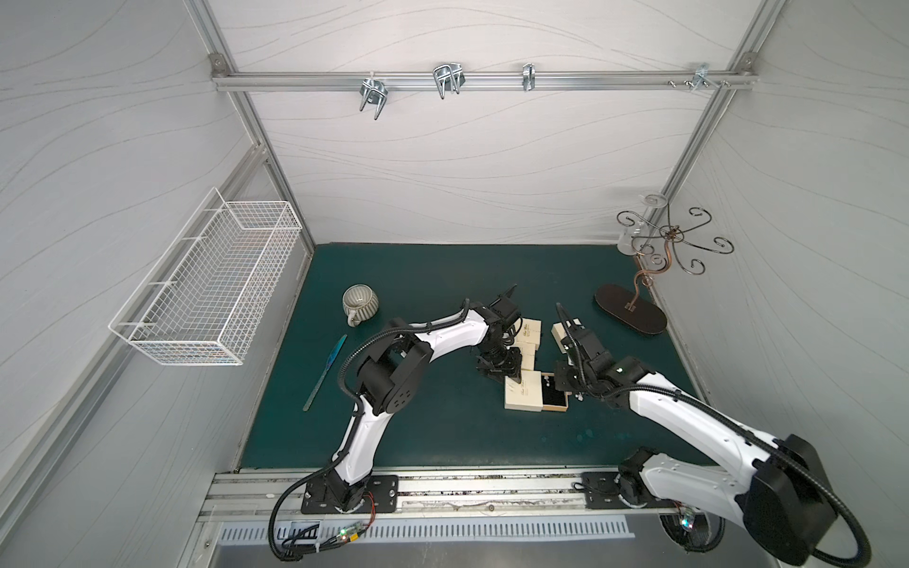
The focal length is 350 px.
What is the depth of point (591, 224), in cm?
121.4
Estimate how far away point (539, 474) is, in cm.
78.7
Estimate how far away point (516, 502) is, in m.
0.742
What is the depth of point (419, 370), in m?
0.524
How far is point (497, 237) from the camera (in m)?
1.243
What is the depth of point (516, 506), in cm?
74.2
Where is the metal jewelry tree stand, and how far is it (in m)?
(659, 236), 0.824 m
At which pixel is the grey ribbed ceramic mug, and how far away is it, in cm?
(360, 300), 107.4 cm
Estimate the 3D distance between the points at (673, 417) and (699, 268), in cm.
39.1
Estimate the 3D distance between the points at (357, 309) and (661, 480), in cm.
79.2
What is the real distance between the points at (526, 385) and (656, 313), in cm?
48.5
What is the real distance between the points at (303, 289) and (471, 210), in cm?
60.7
